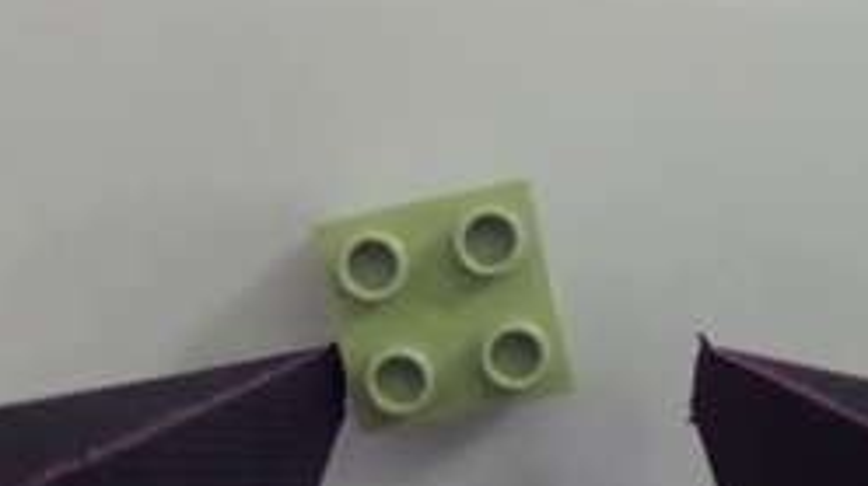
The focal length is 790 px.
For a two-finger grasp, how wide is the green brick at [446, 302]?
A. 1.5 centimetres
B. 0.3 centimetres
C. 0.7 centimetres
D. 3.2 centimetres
D
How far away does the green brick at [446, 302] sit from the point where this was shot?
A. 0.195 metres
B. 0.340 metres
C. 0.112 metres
C
